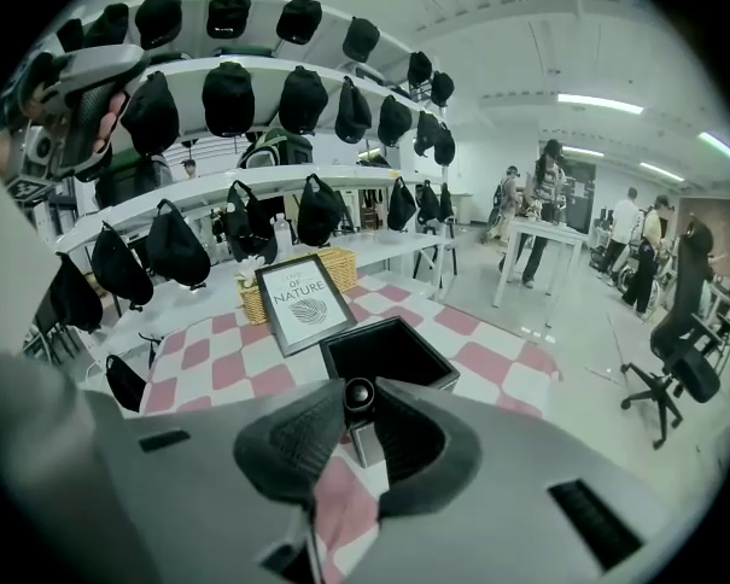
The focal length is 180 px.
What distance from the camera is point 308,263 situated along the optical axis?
405 mm

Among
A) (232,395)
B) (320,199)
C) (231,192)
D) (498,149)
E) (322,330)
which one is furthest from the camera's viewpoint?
(498,149)

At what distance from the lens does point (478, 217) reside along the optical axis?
11.975 feet

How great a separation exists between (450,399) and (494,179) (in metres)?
4.725

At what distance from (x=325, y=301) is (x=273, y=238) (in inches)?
13.36

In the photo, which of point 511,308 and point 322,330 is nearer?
point 322,330

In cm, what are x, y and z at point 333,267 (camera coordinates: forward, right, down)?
(45.2, -7.9, -6.3)

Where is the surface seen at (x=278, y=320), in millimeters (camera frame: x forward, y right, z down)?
(318, -162, 53)

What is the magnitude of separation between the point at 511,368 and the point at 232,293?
75.9 cm

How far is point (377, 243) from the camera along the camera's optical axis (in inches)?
43.27

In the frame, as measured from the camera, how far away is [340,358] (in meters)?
0.166

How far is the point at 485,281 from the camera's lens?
6.083 ft

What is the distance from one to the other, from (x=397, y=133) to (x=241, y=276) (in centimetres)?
86.8

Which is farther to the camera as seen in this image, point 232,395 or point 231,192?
point 231,192

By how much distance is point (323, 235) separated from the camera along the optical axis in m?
0.634

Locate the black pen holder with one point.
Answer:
[396, 348]

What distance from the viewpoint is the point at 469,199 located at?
3.558 m

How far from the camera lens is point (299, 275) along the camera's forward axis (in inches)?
15.07
